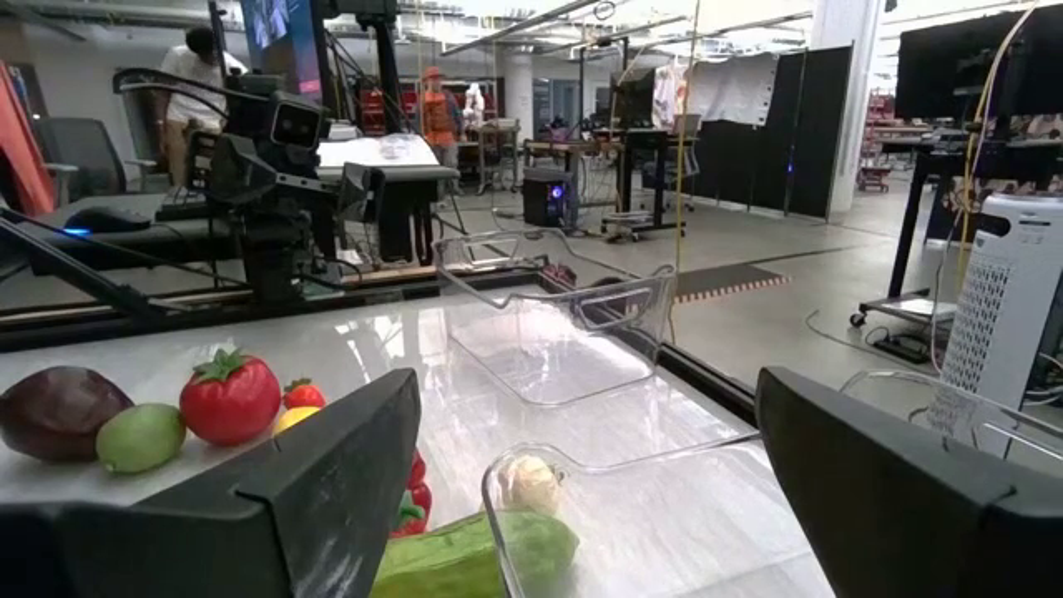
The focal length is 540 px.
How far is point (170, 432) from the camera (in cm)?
39.2
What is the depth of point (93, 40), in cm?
438.9
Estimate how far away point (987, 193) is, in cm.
228.5
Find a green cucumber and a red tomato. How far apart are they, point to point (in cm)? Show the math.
Green cucumber: pixel (440, 563), depth ≈ 26.6 cm
Red tomato: pixel (230, 396), depth ≈ 39.6 cm
Gap in the image plane ≈ 18.9 cm
Depth gap = 39.6 - 26.6 = 13.0 cm
Straight-line distance = √(gap in the image plane² + depth gap²) = √(18.9² + 13.0²) = 22.9 cm
